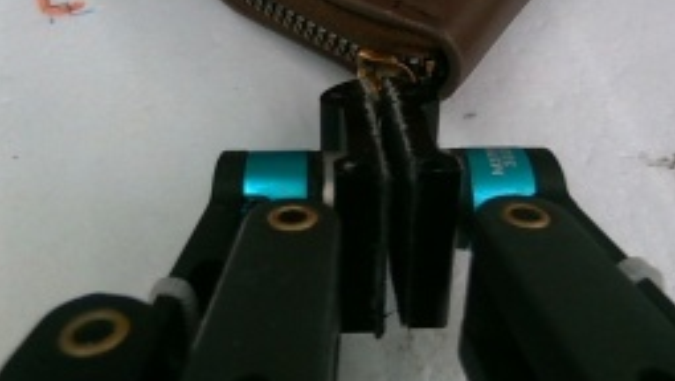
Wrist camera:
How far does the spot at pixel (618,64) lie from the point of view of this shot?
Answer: roughly 12.5 cm
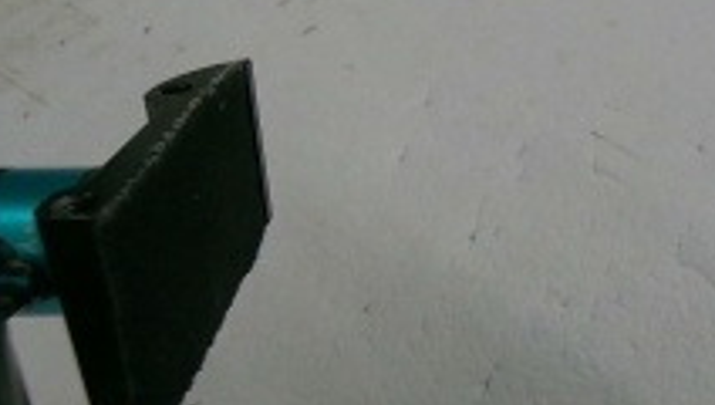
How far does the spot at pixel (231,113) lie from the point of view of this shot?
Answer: roughly 10.4 cm
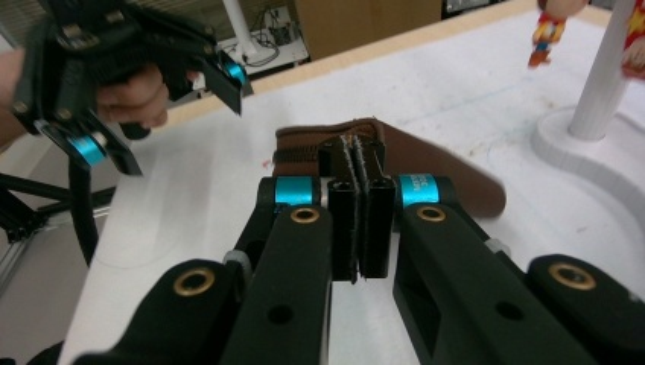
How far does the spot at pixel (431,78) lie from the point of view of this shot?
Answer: roughly 32.8 cm
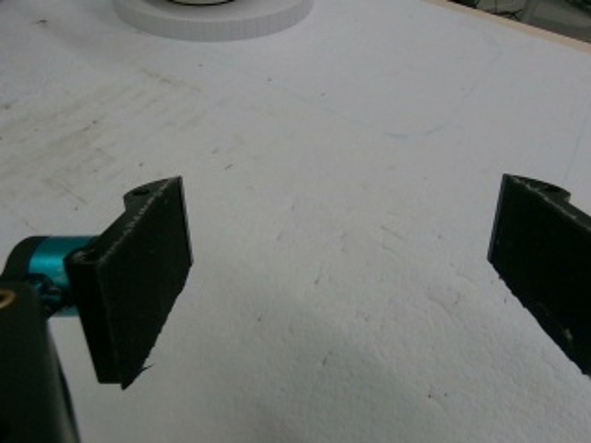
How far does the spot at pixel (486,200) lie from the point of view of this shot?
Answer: roughly 19.6 cm
